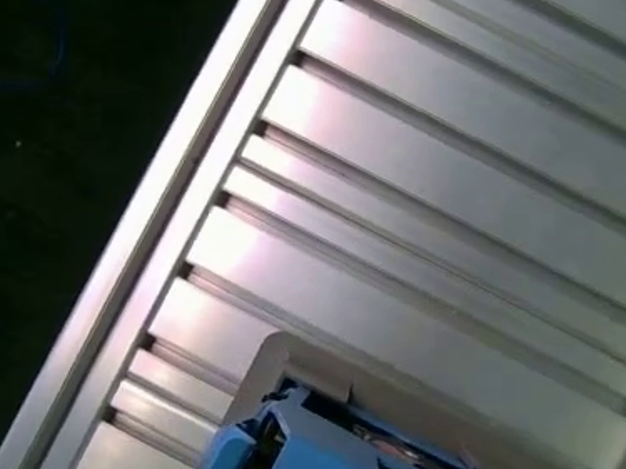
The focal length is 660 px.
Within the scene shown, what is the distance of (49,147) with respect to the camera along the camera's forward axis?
1202mm

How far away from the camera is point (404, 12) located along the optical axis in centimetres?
34.2

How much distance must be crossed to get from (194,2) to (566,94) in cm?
99.6

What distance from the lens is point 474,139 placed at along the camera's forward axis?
1.085 feet

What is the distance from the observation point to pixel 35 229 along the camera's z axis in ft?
3.87

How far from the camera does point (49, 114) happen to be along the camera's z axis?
1.21m

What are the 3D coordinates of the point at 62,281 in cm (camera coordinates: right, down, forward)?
(-42.4, 8.2, 115.7)

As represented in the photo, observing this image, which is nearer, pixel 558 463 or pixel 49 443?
pixel 558 463

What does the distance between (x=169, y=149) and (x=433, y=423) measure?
0.19 metres

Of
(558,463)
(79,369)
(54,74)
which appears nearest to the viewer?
(558,463)

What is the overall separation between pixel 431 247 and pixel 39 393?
0.20m

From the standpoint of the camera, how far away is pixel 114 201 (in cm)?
116.9

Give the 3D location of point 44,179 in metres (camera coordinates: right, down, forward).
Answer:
(-0.461, -0.092, 1.193)

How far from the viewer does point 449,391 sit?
31.5 centimetres

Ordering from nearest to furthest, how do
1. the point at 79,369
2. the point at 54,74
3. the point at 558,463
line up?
1. the point at 558,463
2. the point at 79,369
3. the point at 54,74

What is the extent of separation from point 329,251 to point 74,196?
0.95 meters

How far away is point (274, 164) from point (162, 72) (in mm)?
926

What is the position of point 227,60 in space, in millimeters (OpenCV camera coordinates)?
(-41, -85, 342)

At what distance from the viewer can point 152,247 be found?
34.2cm

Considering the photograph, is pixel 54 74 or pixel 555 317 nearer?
pixel 555 317

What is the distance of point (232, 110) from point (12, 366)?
975mm

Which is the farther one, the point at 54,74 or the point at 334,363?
the point at 54,74

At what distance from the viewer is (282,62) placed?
13.45 inches
